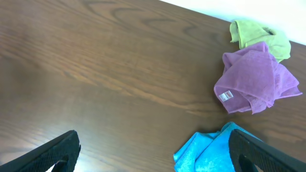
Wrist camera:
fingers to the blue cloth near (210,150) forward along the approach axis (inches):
7.2
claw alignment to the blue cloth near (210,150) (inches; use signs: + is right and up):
(5.2, -8.1)
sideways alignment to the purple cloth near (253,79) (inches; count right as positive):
10.4
